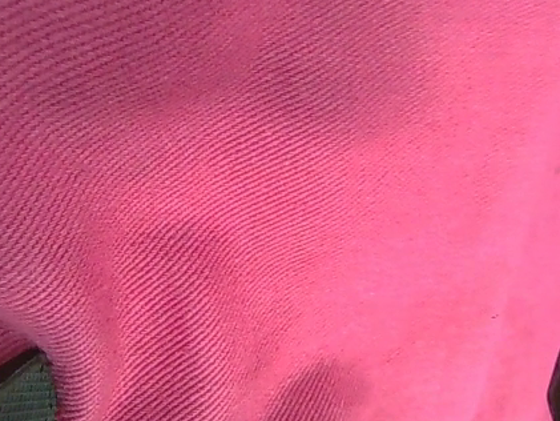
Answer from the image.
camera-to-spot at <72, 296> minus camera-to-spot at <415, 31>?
-2.9 cm.
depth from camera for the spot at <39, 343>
8.9 cm.
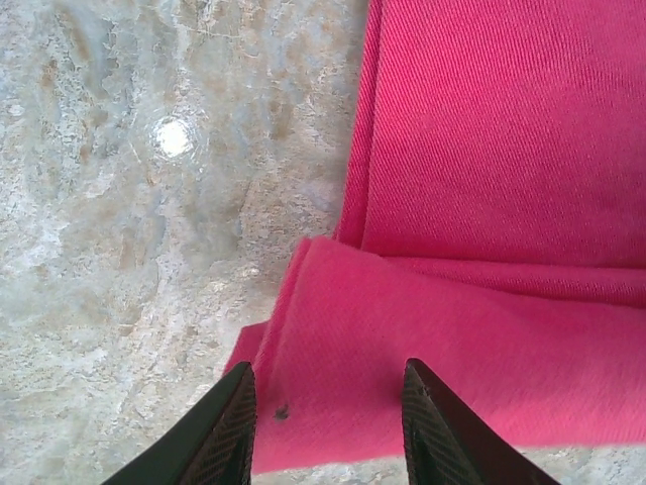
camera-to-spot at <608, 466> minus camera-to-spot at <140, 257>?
6.4 cm.
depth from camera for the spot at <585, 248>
18.7 cm.
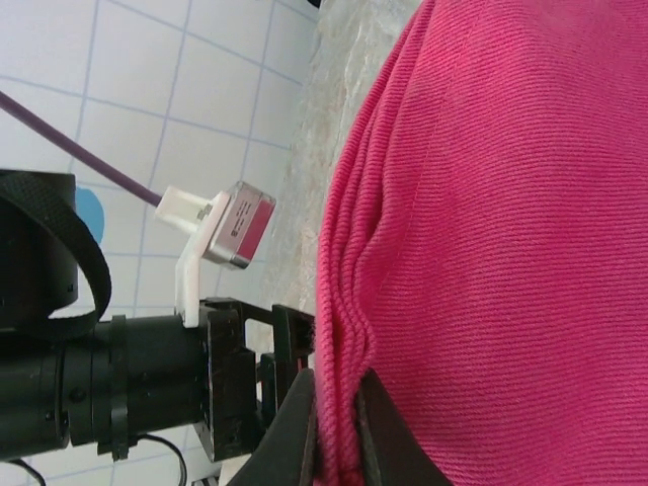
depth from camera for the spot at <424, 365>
9.9 cm.
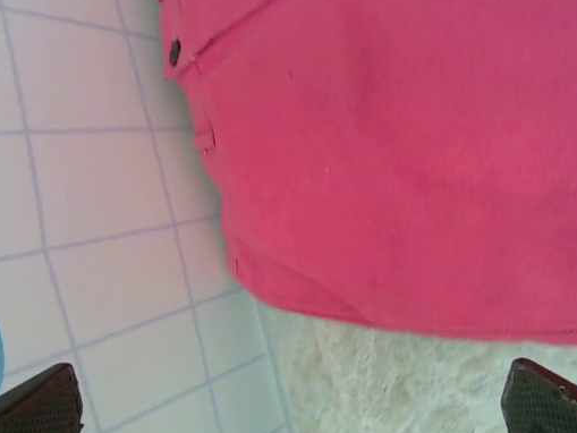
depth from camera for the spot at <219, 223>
41.0 cm.
